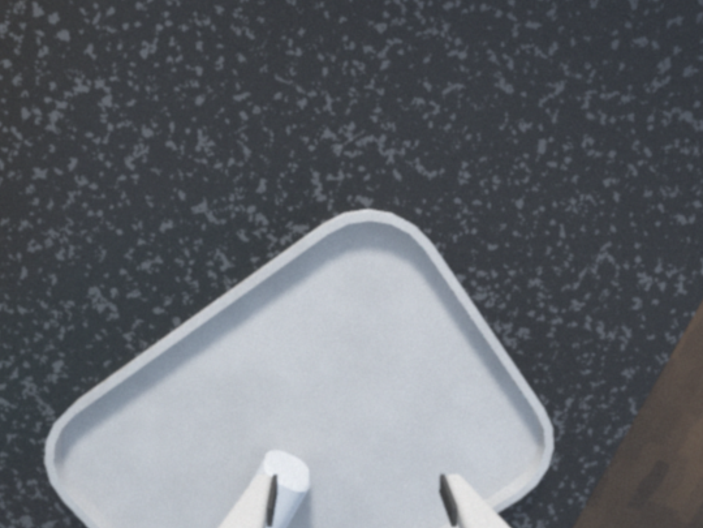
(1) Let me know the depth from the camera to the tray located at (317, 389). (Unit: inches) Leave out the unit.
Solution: 10.5
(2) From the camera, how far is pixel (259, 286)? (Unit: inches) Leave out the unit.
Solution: 10.0
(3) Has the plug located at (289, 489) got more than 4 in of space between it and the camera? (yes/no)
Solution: yes
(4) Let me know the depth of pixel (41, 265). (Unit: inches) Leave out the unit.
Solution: 9.8
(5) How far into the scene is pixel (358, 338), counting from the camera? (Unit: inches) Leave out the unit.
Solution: 10.3
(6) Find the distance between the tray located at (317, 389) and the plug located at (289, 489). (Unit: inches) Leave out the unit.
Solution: 2.0
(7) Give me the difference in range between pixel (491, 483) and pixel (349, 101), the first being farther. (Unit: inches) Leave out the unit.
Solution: 1.6
